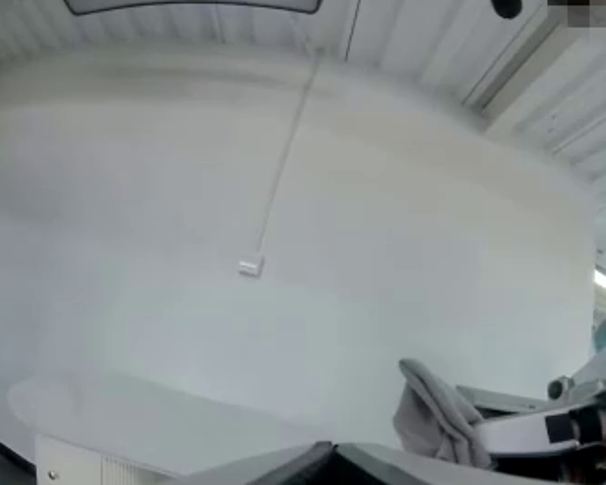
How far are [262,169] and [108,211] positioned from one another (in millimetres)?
749

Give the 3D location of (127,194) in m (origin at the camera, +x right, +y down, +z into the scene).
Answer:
(-0.823, -0.253, 1.241)

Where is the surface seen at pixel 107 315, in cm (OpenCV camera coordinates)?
(-87.3, 27.9, 107.4)

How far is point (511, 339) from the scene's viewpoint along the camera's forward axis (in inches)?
42.40

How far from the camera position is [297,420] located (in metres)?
0.959

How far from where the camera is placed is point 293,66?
1.471m

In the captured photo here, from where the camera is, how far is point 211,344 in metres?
1.047

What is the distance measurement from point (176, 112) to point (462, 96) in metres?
1.521

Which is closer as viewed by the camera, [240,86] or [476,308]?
[476,308]

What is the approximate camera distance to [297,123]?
135.4 centimetres

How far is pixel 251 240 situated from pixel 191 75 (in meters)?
1.041

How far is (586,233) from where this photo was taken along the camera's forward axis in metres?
1.283

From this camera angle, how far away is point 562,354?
105.7 centimetres

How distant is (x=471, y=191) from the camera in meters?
1.293

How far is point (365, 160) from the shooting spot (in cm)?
130.9

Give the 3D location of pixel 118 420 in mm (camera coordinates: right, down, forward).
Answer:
(-549, 469, 611)

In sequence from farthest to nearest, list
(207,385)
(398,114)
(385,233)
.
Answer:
(398,114) → (385,233) → (207,385)

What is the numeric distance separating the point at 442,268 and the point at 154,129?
1552 mm

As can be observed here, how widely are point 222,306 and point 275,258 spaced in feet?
0.963

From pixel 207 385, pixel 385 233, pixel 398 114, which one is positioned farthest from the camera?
pixel 398 114

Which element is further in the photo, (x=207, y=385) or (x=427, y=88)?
(x=427, y=88)

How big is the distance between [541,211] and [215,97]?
6.135 ft

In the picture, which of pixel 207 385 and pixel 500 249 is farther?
pixel 500 249
